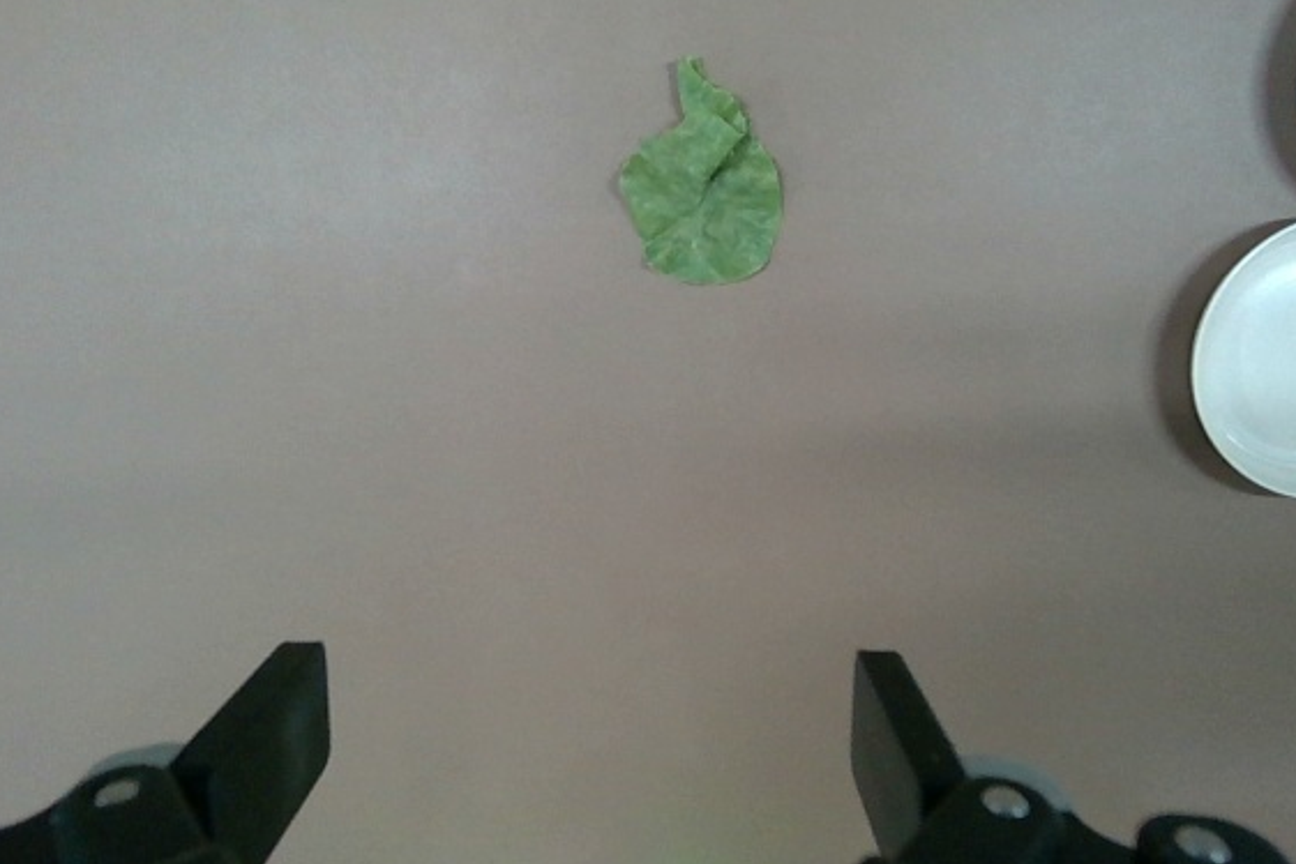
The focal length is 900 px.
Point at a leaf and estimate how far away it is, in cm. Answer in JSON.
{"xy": [699, 187], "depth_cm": 60.6}
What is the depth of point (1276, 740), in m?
0.668
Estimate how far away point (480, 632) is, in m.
0.666
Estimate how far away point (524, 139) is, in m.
0.612
